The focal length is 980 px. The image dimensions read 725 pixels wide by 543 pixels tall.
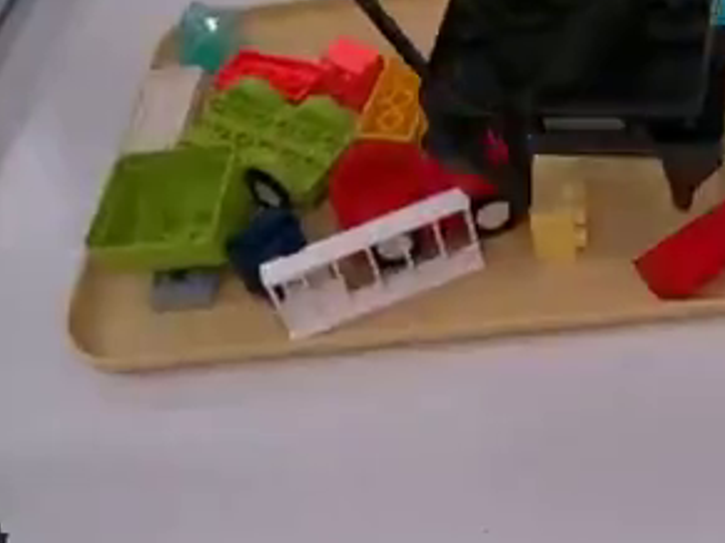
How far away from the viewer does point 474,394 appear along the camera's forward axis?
0.421 metres

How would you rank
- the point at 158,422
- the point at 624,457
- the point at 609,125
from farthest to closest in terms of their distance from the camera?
the point at 158,422 > the point at 624,457 > the point at 609,125

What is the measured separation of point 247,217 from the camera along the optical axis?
0.495 m

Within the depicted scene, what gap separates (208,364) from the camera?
1.530ft

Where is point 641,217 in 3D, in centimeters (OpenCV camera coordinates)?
(13.3, -2.5, 45.6)

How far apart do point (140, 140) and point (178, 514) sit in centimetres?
22.6

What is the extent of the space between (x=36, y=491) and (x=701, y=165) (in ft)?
1.020

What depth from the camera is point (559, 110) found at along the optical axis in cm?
33.8

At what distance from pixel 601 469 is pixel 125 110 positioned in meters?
0.371

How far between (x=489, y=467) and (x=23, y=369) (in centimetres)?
23.5

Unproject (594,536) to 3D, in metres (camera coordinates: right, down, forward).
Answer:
(0.088, 0.100, 0.370)

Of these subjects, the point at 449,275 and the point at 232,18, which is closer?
the point at 449,275

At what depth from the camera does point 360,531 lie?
0.396 metres

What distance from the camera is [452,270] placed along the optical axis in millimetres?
456

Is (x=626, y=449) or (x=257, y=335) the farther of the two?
(x=257, y=335)

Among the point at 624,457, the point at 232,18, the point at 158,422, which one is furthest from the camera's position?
the point at 232,18

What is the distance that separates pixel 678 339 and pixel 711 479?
65 mm

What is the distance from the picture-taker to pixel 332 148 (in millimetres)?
500

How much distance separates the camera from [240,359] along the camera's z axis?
463mm

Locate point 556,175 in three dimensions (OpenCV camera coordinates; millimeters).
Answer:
(93, -46, 459)

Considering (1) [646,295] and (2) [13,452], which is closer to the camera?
(1) [646,295]

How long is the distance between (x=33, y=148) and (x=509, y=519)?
0.377 metres

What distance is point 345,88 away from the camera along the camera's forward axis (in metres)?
0.532
